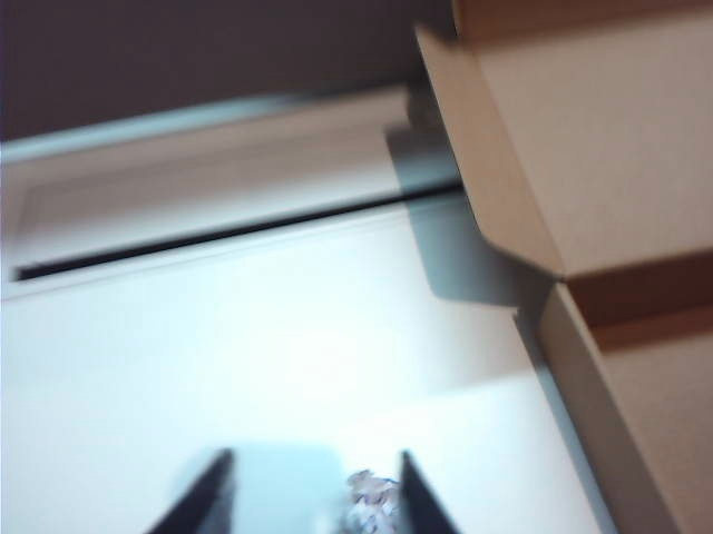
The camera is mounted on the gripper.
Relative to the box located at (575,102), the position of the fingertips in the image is lower.
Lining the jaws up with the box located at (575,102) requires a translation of 5.6 inches to the right and 0.5 inches up.
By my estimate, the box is 12.9 inches from the camera.
